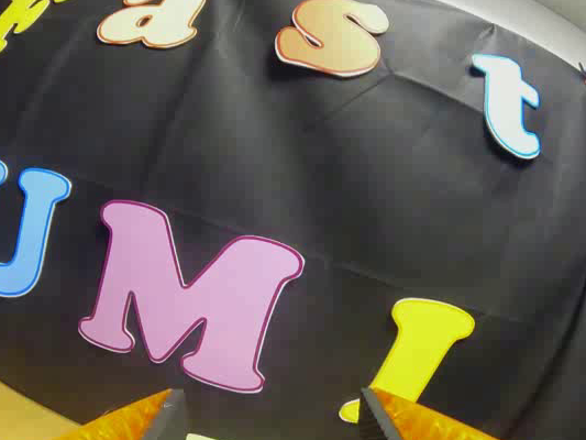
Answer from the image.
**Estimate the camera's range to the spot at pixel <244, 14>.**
The spot at pixel <244, 14> sits about 23.9 inches away.

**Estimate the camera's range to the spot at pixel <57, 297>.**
The spot at pixel <57, 297> sits about 21.5 inches away.

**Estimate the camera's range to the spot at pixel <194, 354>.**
The spot at pixel <194, 354> sits about 21.5 inches away.

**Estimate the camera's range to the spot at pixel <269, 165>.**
The spot at pixel <269, 165> sits about 22.3 inches away.

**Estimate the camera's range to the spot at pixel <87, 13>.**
The spot at pixel <87, 13> sits about 22.1 inches away.

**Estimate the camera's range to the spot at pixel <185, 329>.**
The spot at pixel <185, 329> sits about 21.5 inches away.

